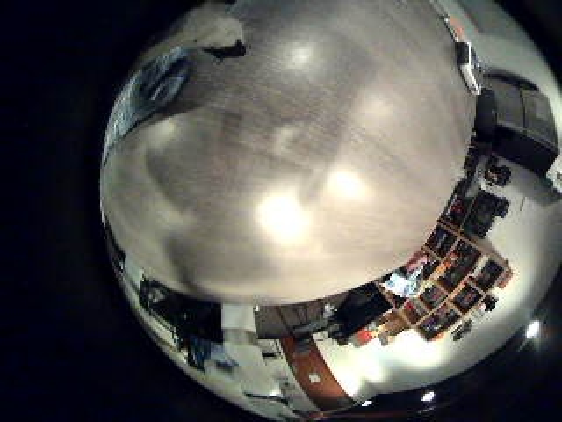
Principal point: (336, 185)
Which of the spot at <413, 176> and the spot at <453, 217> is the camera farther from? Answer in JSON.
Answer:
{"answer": "spot at <453, 217>"}
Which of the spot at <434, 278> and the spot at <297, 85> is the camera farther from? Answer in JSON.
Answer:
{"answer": "spot at <434, 278>"}
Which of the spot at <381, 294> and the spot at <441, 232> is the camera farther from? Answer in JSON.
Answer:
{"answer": "spot at <381, 294>"}
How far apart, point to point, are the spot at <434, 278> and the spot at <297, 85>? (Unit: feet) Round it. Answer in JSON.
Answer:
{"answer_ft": 7}
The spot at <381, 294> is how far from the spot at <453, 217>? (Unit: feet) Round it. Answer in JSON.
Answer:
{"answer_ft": 6}
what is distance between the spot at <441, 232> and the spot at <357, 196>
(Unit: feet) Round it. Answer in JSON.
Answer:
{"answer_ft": 7}
